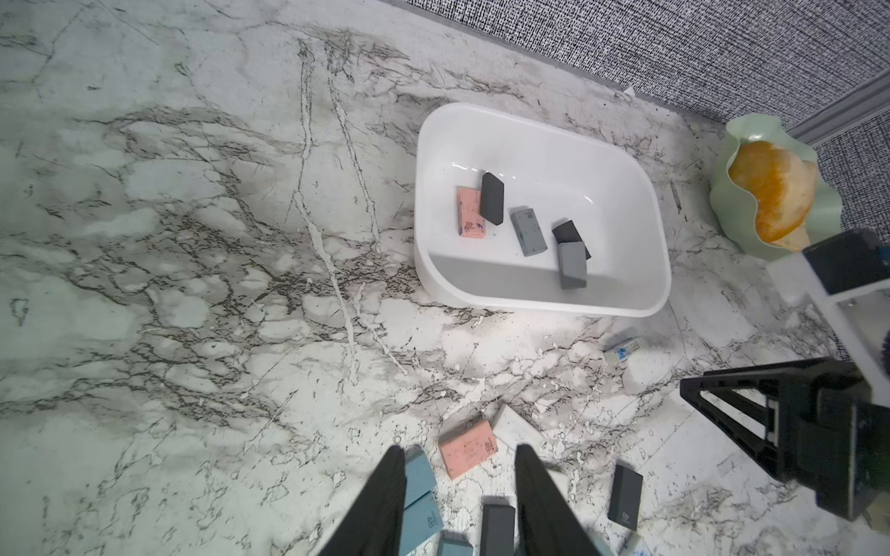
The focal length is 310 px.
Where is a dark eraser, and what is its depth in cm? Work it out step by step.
Position in the image: (492, 186)
Endpoints: (491, 221), (493, 175)
Apparent span = √((493 - 491)² + (221 - 175)²) = 46 px
True span ≈ 4.5 cm
Depth = focal length × true span / apparent span = 310 × 4.5 / 46 = 30.3 cm
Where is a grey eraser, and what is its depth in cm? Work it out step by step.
Position in the image: (533, 244)
Endpoints: (520, 209), (536, 253)
Apparent span = √((536 - 520)² + (253 - 209)²) = 47 px
True span ≈ 4.4 cm
Depth = focal length × true span / apparent span = 310 × 4.4 / 47 = 29.0 cm
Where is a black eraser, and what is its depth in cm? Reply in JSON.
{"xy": [567, 234], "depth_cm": 32.4}
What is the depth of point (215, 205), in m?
0.233
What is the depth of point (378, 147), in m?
0.290
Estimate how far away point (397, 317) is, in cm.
25.6
